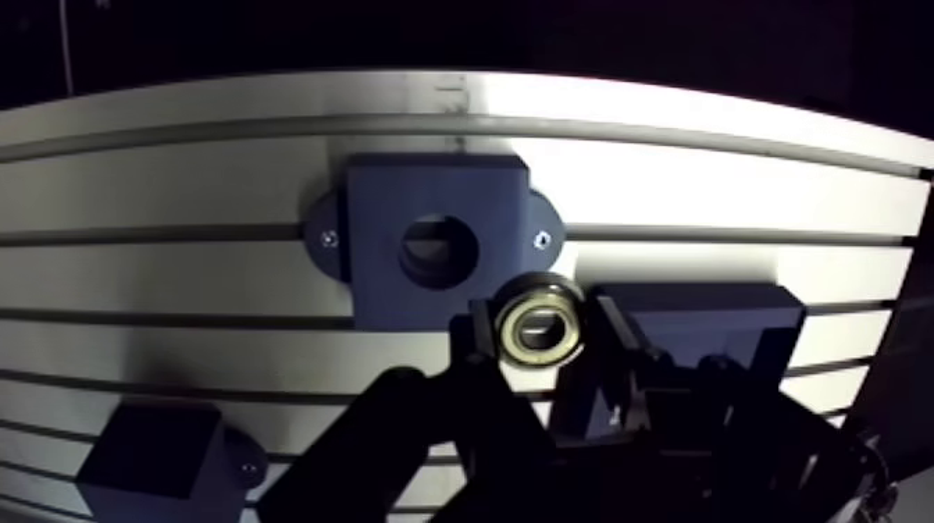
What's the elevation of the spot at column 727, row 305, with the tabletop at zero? It's 0.025m up.
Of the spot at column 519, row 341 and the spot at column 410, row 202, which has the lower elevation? The spot at column 410, row 202 is lower.
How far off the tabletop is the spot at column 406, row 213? Its height is 0.025m.
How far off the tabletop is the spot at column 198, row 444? It's 0.030m up.
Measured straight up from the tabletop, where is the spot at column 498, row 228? Its height is 0.025m.
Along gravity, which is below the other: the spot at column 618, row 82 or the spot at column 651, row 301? It's the spot at column 618, row 82.
